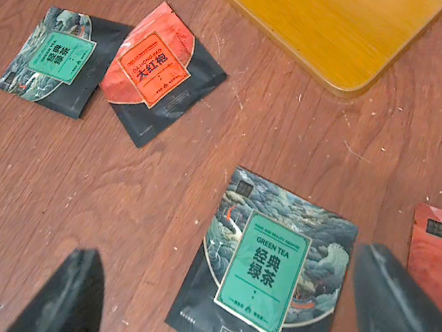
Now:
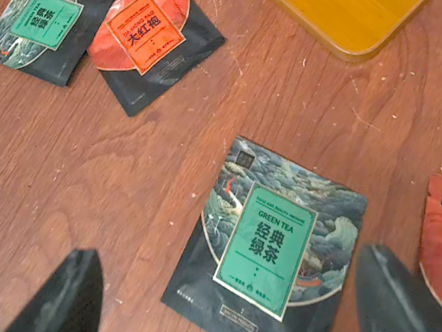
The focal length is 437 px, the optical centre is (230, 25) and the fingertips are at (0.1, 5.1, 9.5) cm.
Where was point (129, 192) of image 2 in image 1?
[136, 219]
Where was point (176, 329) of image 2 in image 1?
out of view
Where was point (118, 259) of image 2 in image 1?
[125, 282]
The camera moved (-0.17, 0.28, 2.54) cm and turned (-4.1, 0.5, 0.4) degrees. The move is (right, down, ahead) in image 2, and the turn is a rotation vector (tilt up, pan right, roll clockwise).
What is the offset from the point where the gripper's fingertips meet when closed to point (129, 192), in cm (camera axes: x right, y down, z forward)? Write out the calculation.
Same point in image 1: (136, 219)
Lens distortion: small
Corrected for the turn = (136, 219) rotated by (4.1, -0.5, -0.4) degrees = (136, 184)
Parallax in y = 184 - 192 = -8 px, too small to triangulate
Depth ≈ 25.8 cm
Right of the camera ≈ -5.9 cm
Down from the camera ≈ 9.2 cm
Offset = (right, down, depth) - fingertips = (-5.9, 9.2, 25.8) - (0.1, 5.1, 9.5) = (-6.0, 4.1, 16.3) cm
Between the fingers? no
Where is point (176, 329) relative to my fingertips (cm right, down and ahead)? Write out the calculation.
Same point in image 1: out of view, so can't triangulate
Depth ≈ 22.0 cm
Right of the camera ≈ -2.7 cm
Down from the camera ≈ 14.3 cm
Offset = (right, down, depth) - fingertips = (-2.7, 14.3, 22.0) - (0.1, 5.1, 9.5) = (-2.8, 9.2, 12.5) cm
Between the fingers? no
